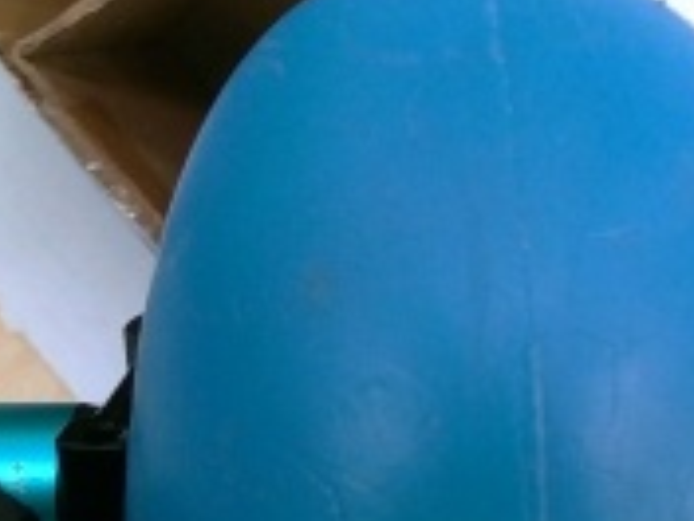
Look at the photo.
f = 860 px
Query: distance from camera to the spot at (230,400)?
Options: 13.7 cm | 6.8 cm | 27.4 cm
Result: 6.8 cm
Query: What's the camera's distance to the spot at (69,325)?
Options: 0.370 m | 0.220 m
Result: 0.370 m
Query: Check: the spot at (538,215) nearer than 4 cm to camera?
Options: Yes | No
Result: No
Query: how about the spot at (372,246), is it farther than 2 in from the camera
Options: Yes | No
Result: Yes
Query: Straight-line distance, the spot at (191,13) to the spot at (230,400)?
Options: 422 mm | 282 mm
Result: 282 mm
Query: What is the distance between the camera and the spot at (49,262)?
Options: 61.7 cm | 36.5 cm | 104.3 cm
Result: 36.5 cm
